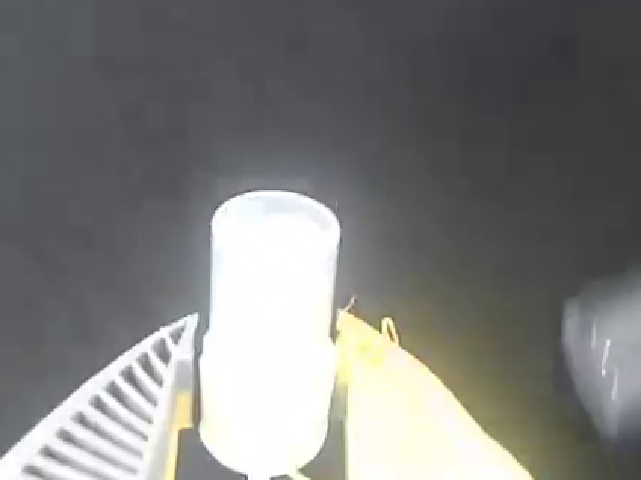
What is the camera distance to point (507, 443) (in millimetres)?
250

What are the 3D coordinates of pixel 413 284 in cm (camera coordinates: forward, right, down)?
(25.0, 3.4, 1.6)

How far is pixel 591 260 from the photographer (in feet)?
0.804

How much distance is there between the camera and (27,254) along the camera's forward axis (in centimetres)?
26.1

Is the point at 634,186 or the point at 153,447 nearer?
the point at 153,447

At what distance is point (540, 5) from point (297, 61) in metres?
0.086

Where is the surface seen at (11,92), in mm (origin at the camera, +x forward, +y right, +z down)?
(258, -117, -56)

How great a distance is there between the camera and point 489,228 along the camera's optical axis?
0.812 ft

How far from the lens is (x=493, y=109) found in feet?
0.806

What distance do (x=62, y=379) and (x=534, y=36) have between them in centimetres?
21.4

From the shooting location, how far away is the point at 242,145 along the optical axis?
0.252 metres

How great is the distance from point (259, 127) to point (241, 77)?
0.76 inches

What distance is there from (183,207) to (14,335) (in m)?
0.084

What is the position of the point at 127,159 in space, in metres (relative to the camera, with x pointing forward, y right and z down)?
(0.256, -0.072, -0.030)

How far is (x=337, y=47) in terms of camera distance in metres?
0.248

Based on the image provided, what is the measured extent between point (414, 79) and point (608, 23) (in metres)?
0.067

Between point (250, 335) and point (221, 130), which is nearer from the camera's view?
point (250, 335)

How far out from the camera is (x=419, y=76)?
24.6cm

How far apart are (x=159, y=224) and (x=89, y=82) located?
0.059 meters

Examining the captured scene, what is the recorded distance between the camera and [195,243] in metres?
0.255

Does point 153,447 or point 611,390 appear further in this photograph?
point 611,390
